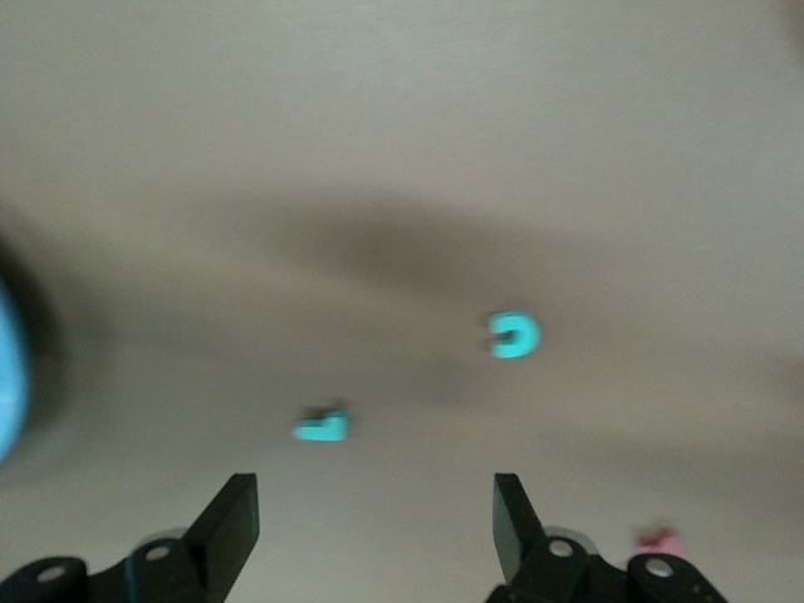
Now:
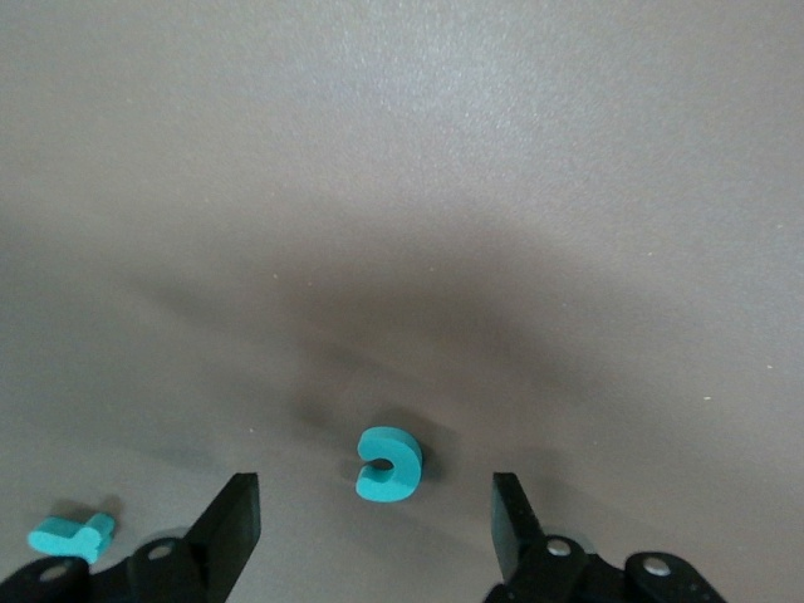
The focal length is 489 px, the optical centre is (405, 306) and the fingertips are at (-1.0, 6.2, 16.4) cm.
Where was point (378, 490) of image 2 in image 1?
[511, 349]
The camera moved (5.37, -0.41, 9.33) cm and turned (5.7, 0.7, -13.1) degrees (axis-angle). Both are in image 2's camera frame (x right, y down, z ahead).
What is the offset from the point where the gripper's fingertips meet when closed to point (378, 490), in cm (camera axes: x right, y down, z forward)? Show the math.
Same point in image 1: (511, 349)
Lens distortion: small
Corrected for the turn = (511, 349) rotated by (-5.7, -0.7, 13.1) degrees = (488, 421)
Disparity in x = 488 - 378 = 110 px
Pixels from centre = 488 - 405 = 83 px
Depth = (focal length * move right - pixels from centre * move ahead) / disparity = (489 * 5.37 - 83 * 9.33) / 110 = (2625.93 - 774.39) / 110 = 1851.54 / 110 = 16.8 cm
Right of the camera = (x - centre x) * depth / focal length = (378 - 405) * 16.8 / 489 = -0.9 cm
Down from the camera = (y - centre y) * depth / focal length = (490 - 306) * 16.8 / 489 = 6.3 cm
From the fingertips = (right, down, depth) - fingertips = (-0.9, 6.3, 16.8) - (-1.0, 6.2, 16.4) = (0.1, 0.1, 0.4) cm
Between the fingers? yes
